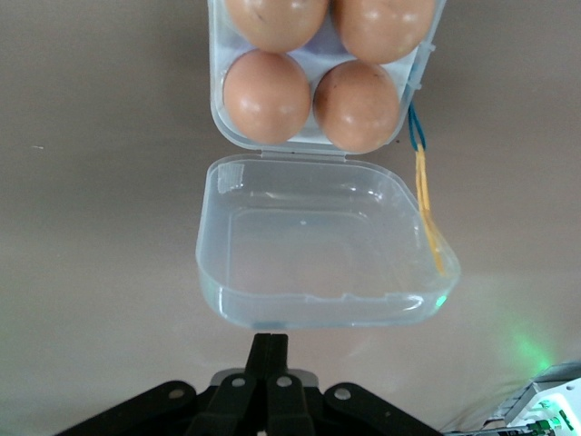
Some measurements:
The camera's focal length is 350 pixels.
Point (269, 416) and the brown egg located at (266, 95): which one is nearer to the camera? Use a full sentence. Comparing point (269, 416) and the brown egg located at (266, 95), the smaller distance from the camera belongs to point (269, 416).
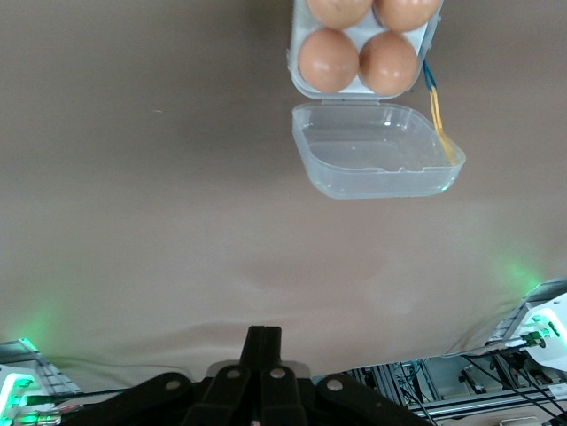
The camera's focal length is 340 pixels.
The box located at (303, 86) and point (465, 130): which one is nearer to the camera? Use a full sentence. Comparing the box located at (303, 86) and point (465, 130), the smaller distance from the camera belongs to the box located at (303, 86).
